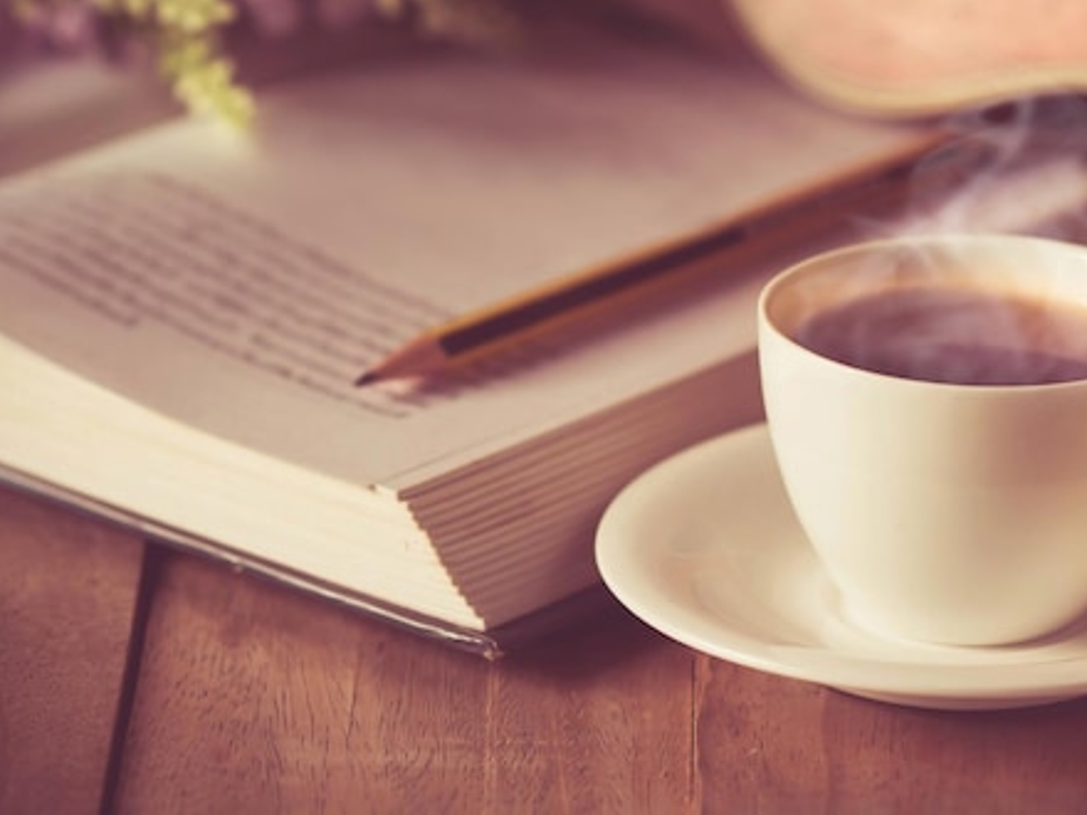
Of the black coffee at pixel <972, 337> and the yellow pencil at pixel <653, 270>, nearest the camera position is the black coffee.
